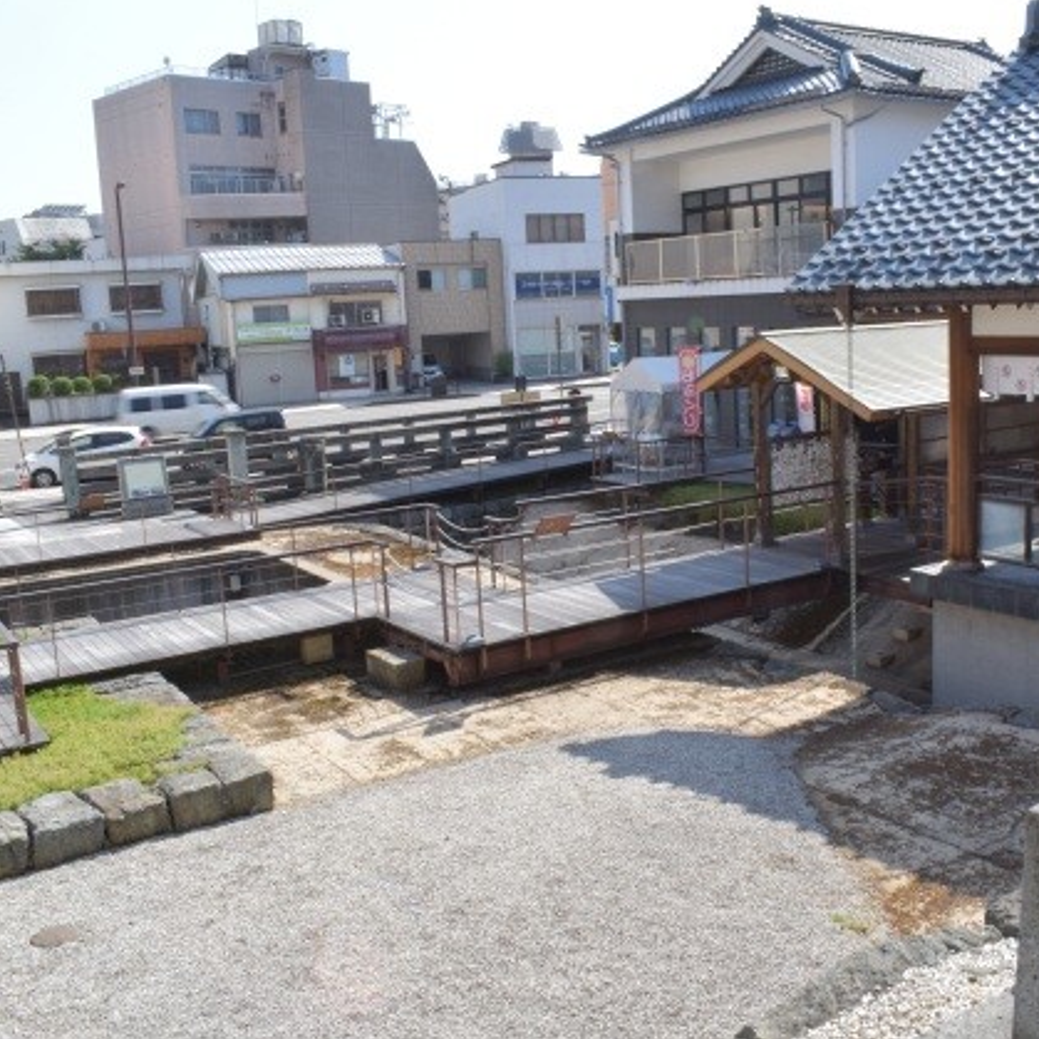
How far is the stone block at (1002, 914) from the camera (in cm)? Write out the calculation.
Endpoints: (1007, 891), (1007, 936)
Actual size ≈ 26.2 cm
Size in pixels = 936 − 891 = 45 px
Focal length ≈ 1310 px
Distance from the camera = focal length × actual size / size in pixels = 1310 × 26.2 / 45 = 762.7 cm
